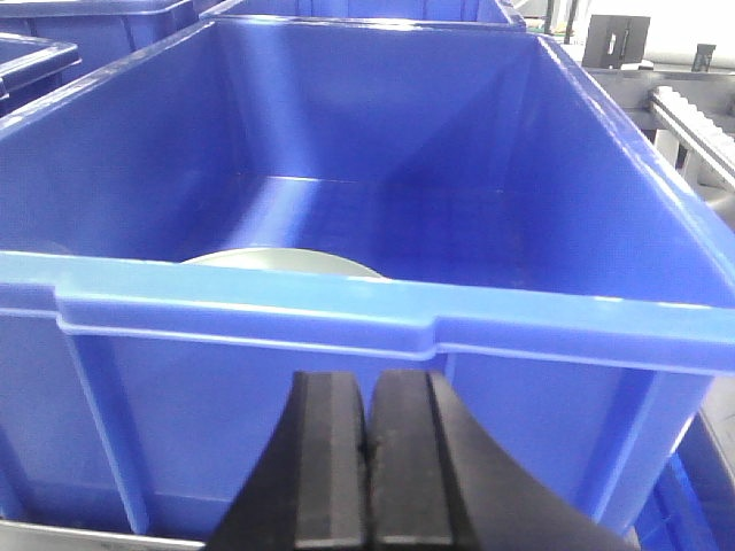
Query: How much distance lies between pixel (473, 37) and pixel (5, 45), point to point? [m] Tell me briefly.
Result: Straight line: 0.422 m.
Query: From where the camera stands, is pixel (634, 247) or pixel (138, 152) closer? Tell me briefly.
Result: Pixel (634, 247), by the look of it.
Query: Between pixel (518, 351) and the blue bin near (346, 316), what's the distance? [m] Tell me briefly.
Result: Approximately 0.057 m.
